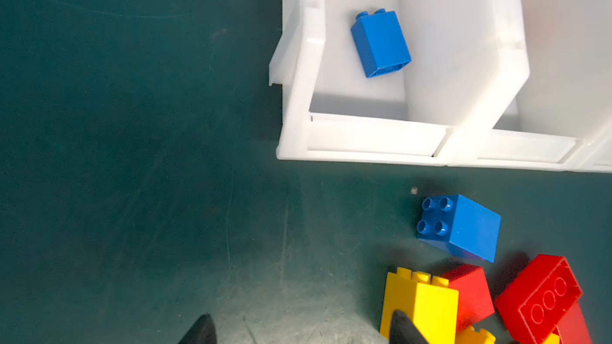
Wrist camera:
Since the chunky blue plastic brick at pixel (377, 32) won't move, the red lego at pixel (533, 303) must go to the left in the image to meet it.
The red lego at pixel (533, 303) is the target; the vertical direction the narrow blue lego at pixel (458, 226) needs to travel in the image is down.
The answer for where the red lego at pixel (533, 303) is vertically in the image relative to the chunky blue plastic brick at pixel (377, 32) is down.
to get centred horizontally in the frame, the narrow blue lego at pixel (458, 226) needs to go left.
